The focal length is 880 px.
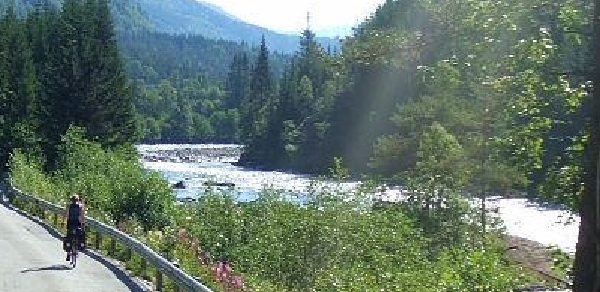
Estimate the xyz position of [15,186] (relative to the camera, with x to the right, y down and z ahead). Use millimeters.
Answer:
(-14394, 2047, 43901)

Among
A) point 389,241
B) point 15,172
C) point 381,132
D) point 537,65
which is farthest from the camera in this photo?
point 381,132

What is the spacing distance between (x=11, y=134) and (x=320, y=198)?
177ft

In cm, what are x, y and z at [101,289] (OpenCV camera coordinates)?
(-404, 293, 1768)

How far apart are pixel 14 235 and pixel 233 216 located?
30.2 ft

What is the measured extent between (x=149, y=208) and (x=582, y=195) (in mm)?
25488

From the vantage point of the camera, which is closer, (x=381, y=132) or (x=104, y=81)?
(x=104, y=81)

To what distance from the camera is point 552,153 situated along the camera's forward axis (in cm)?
882

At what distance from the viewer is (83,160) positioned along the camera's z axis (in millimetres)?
44414

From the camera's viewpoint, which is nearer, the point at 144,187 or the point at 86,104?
the point at 144,187

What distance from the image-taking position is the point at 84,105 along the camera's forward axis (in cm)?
6182

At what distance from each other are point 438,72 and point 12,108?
7177 centimetres

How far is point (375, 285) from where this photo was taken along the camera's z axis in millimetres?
13450

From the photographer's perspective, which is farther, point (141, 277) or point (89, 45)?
point (89, 45)

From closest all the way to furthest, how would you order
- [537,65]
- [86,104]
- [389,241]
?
[537,65], [389,241], [86,104]

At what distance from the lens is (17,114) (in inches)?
2835

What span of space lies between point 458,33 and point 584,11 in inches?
36.7

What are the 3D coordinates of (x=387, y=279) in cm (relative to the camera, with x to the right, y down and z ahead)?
(144, 221, 1463)

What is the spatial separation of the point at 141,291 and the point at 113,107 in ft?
157

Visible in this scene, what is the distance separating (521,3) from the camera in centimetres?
607

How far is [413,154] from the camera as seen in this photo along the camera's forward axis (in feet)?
129

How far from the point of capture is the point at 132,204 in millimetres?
30029

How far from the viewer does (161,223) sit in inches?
1180
